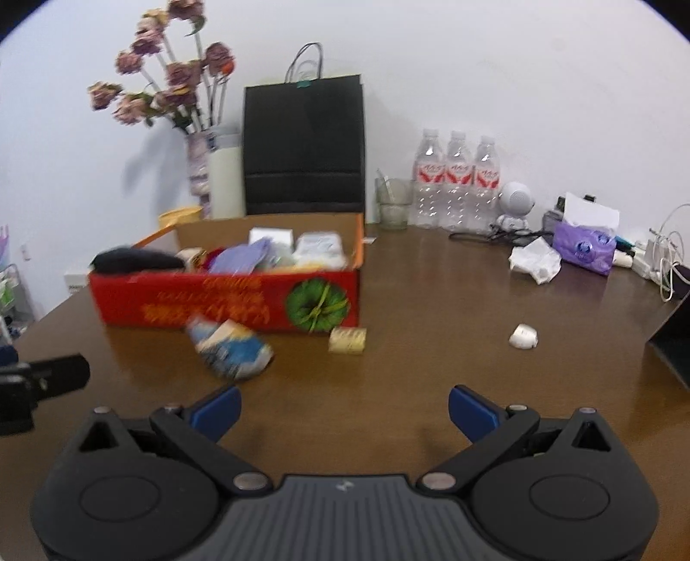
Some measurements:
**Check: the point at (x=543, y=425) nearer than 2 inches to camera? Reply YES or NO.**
NO

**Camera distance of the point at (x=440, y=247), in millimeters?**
Approximately 568 millimeters.

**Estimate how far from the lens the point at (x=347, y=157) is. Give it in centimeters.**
Maybe 56.5 centimeters.

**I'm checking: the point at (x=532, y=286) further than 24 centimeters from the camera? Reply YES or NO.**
YES

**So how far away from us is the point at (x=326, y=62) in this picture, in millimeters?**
I'd say 558 millimeters.

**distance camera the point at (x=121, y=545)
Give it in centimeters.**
I'd say 3.1 centimeters.

